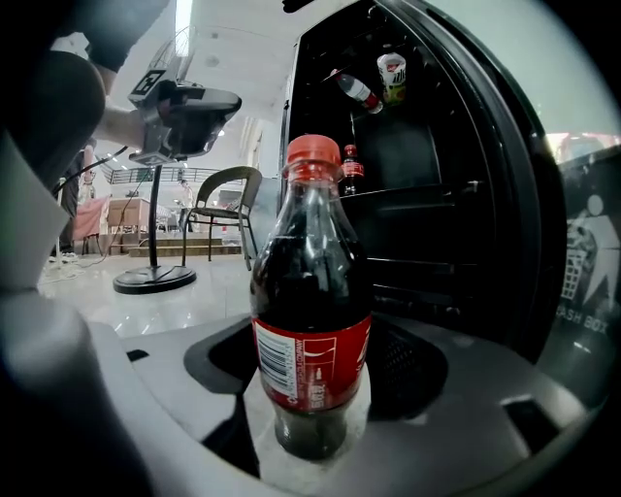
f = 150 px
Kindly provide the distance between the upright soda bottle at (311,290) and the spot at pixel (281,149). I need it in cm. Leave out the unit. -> 36.1
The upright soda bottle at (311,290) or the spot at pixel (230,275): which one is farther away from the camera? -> spot at pixel (230,275)
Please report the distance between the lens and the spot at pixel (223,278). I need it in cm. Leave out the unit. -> 68.5
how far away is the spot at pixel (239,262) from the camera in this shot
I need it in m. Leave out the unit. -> 1.180
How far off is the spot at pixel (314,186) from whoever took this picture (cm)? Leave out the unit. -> 6.8
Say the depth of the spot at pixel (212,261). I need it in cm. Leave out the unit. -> 115.4
